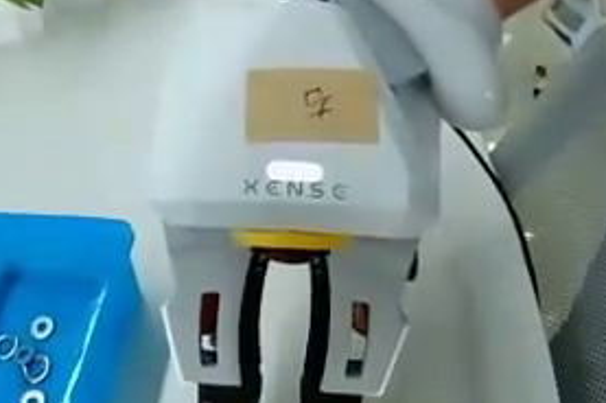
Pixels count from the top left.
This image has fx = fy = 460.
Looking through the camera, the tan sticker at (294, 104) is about 84 mm away.
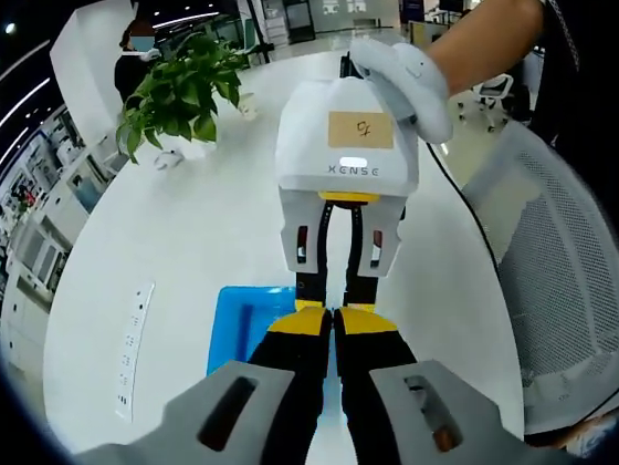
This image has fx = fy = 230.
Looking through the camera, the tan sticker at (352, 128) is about 89 mm away.
